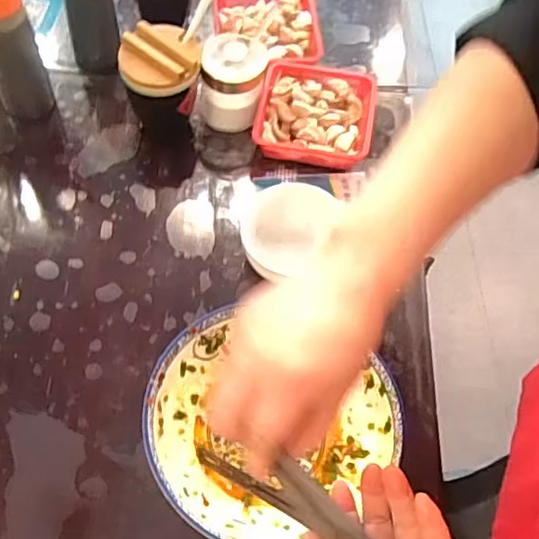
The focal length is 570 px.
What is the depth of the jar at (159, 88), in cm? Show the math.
Endpoints: (161, 24), (161, 141)
Actual size ~ 13.8 cm
Apparent size = 141 - 24 = 117 px
Distance from the camera = focal length * actual size / apparent size = 570 * 13.8 / 117 = 67.2 cm
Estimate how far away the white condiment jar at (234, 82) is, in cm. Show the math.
Endpoints: (232, 32), (232, 133)
Actual size ~ 12.0 cm
Apparent size = 133 - 32 = 101 px
Distance from the camera = focal length * actual size / apparent size = 570 * 12.0 / 101 = 67.7 cm
